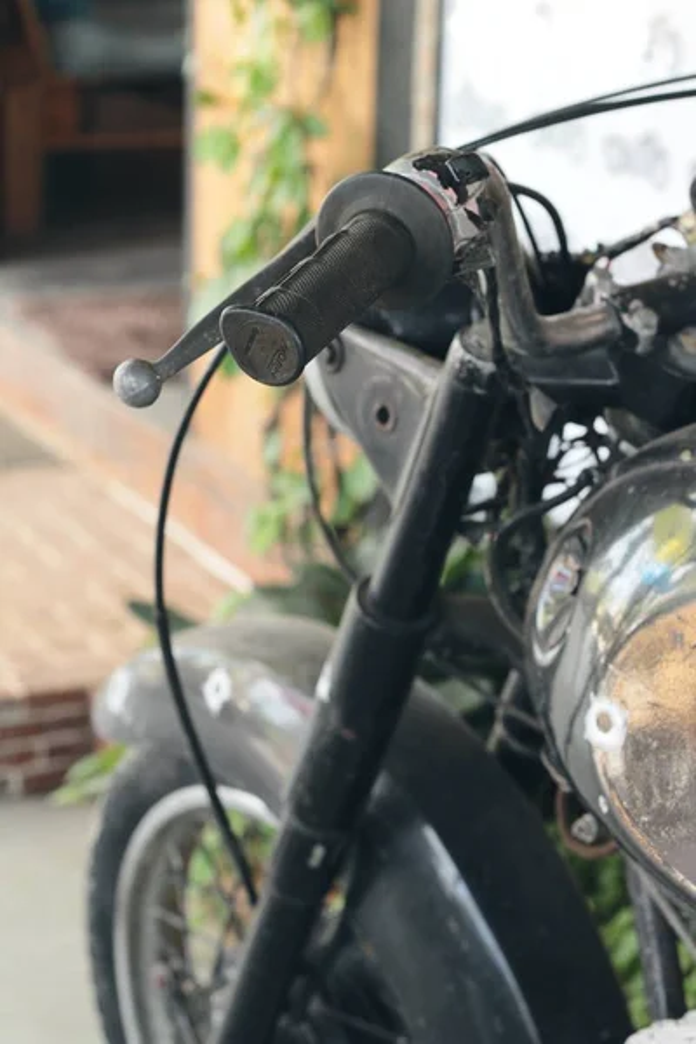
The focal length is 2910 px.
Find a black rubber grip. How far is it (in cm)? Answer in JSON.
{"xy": [319, 298], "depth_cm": 145.5}
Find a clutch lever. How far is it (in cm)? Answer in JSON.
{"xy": [206, 329], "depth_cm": 163.9}
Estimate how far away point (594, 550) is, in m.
1.671
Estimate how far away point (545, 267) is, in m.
1.799
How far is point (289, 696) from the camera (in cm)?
200.1
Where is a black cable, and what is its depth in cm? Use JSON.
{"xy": [166, 634], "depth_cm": 193.9}
